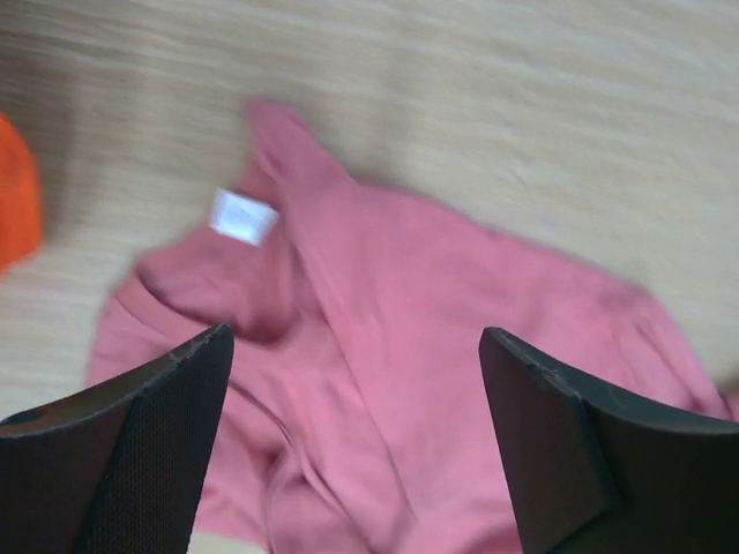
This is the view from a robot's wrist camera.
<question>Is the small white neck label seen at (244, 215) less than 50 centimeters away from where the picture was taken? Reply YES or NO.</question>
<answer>YES</answer>
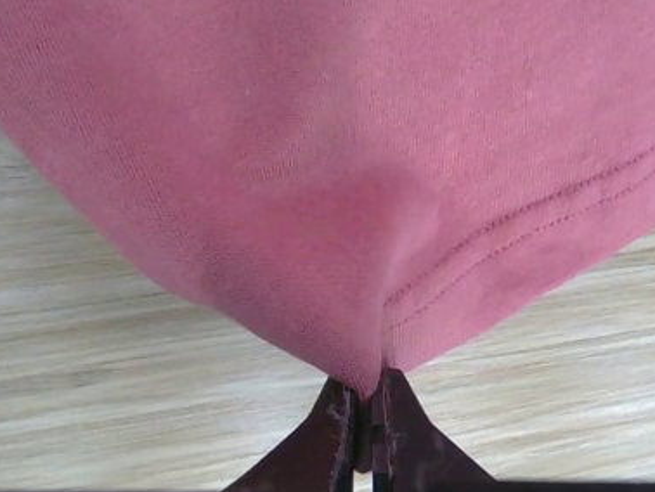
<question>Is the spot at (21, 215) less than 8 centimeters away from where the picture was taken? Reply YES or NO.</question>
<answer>NO</answer>
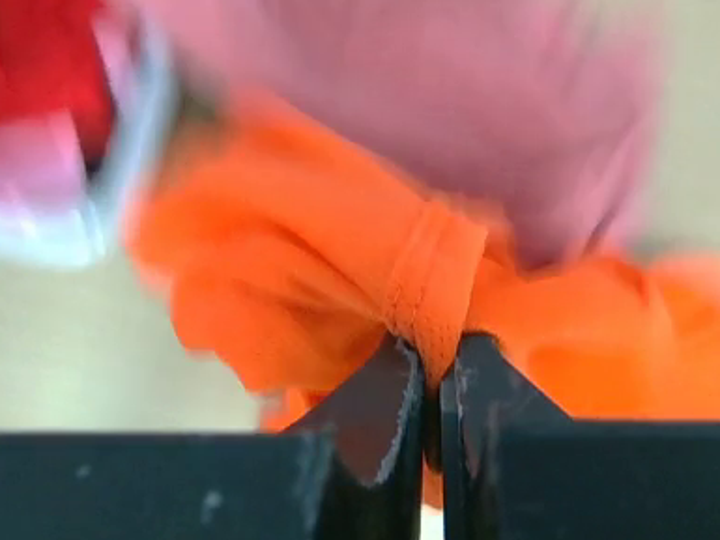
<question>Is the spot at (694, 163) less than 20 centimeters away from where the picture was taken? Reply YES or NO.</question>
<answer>NO</answer>
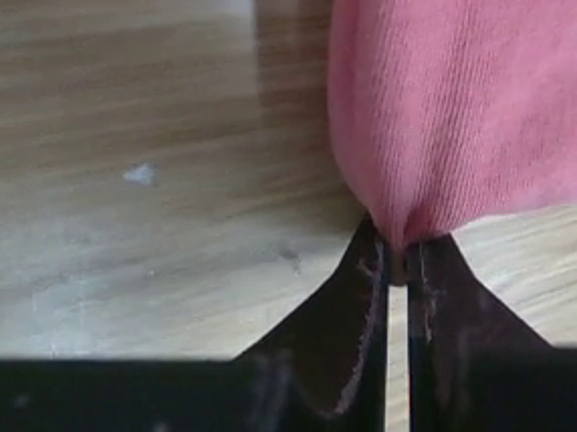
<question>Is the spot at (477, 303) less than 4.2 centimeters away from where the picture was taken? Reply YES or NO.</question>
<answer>NO</answer>
